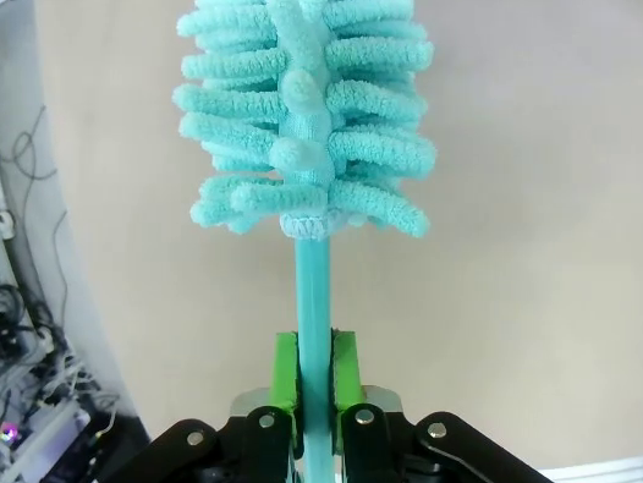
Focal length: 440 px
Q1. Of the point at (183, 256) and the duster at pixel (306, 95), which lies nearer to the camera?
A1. the duster at pixel (306, 95)

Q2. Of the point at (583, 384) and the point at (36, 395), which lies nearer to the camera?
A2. the point at (583, 384)

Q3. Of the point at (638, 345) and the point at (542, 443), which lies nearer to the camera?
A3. the point at (638, 345)

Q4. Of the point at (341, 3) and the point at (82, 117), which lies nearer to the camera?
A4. the point at (341, 3)

